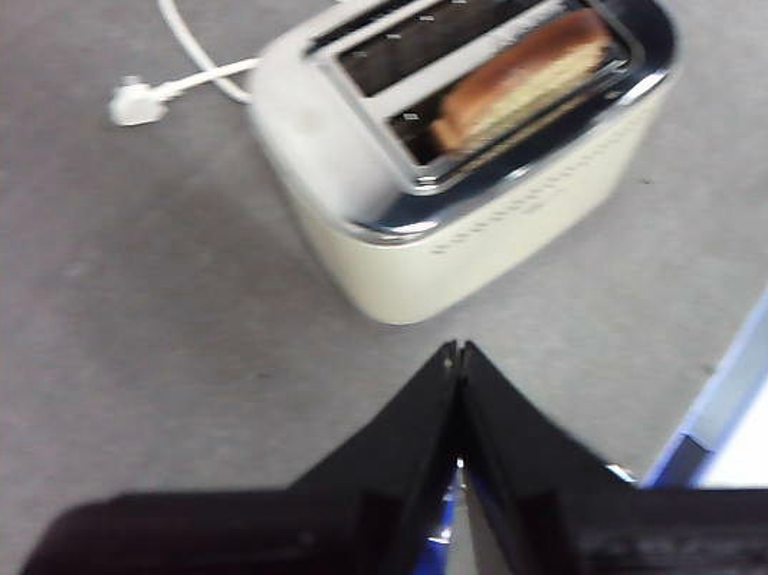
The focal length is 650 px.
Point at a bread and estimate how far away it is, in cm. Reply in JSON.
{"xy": [554, 58], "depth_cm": 33.4}
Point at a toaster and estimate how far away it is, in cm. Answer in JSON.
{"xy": [449, 115], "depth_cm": 33.6}
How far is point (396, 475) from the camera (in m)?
0.082
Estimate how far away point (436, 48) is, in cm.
42.6
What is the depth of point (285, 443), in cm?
45.6
